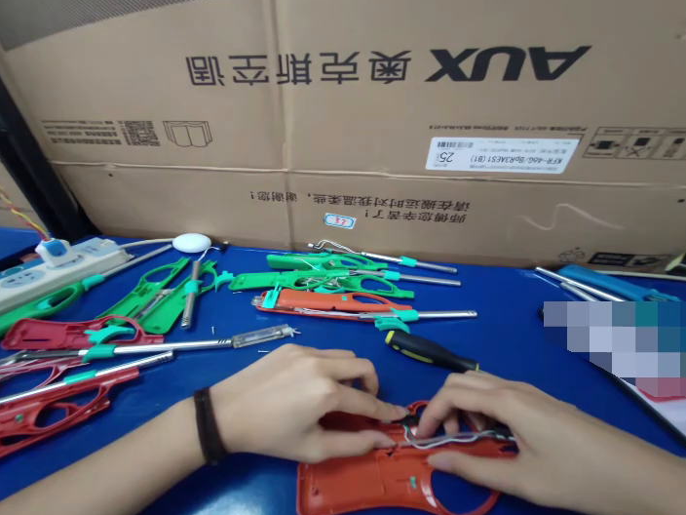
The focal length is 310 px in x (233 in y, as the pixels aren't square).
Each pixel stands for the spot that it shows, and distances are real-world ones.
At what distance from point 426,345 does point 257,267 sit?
9.88 inches

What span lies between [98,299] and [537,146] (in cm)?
56.5

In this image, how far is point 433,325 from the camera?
1.191 ft

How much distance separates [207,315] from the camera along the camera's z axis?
361 millimetres

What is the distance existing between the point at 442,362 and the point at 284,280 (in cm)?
20.4

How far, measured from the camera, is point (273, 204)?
426mm

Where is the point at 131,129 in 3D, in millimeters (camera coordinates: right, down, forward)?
(-270, -214, 352)

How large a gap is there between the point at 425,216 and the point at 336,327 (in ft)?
0.708

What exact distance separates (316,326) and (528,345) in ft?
0.723

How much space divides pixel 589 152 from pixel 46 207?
733mm

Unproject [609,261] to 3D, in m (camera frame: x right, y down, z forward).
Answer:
(0.362, 0.003, 0.460)

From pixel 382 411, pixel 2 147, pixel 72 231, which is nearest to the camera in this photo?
pixel 382 411

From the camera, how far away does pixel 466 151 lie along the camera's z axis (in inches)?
13.23

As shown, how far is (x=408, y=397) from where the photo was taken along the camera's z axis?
0.979 feet

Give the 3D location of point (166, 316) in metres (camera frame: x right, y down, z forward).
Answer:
(-0.197, 0.085, 0.350)

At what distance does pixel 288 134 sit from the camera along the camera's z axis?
1.115 ft

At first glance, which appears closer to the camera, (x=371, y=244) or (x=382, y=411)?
(x=382, y=411)

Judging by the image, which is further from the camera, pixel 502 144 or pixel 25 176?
pixel 25 176

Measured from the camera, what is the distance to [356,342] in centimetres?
33.3

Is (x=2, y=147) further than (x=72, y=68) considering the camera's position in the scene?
Yes

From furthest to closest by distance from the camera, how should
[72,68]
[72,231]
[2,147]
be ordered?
[72,231] > [2,147] > [72,68]

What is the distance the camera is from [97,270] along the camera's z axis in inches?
15.77

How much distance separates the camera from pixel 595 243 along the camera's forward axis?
0.437 meters
